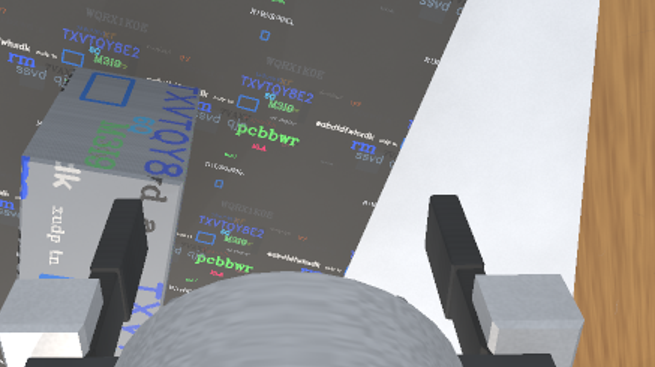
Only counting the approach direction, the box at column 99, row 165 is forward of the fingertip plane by 1 cm.
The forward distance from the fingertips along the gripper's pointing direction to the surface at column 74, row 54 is 6 cm.
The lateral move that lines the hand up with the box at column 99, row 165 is 5 cm left.
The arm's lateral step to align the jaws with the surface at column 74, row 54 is 7 cm left.
